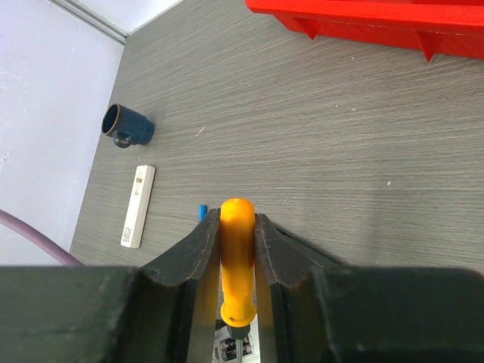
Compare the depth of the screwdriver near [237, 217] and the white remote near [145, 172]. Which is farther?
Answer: the white remote
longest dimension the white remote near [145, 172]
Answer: 147 millimetres
